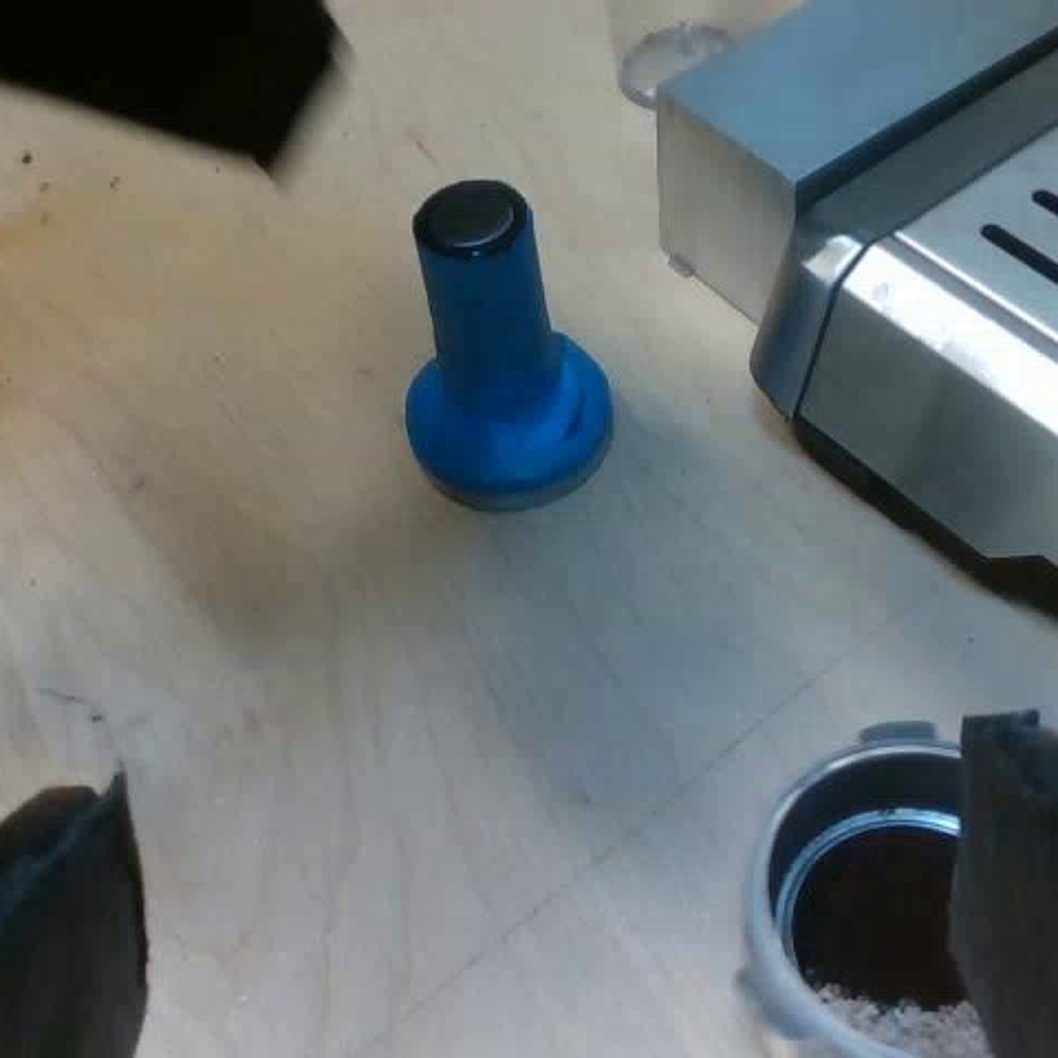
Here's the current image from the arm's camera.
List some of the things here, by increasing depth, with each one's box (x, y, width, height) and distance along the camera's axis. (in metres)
- grey metal object: [741, 736, 218, 322]; 0.238 m
- blue coffee tamper: [406, 181, 207, 328]; 0.310 m

